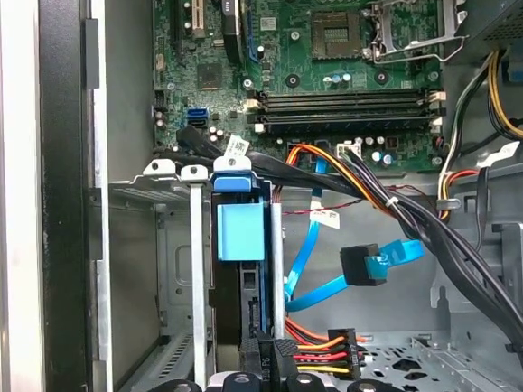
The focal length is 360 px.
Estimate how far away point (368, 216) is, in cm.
31.7
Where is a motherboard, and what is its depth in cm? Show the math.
Location: (278, 73)
Edge pixels: (154, 85), (441, 85)
Apparent size = 441 − 154 = 287 px
Physical size ≈ 24.3 cm
Depth = focal length × physical size / apparent size = 360 × 24.3 / 287 = 30.5 cm
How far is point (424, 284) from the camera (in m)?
0.314
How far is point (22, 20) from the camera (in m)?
0.337
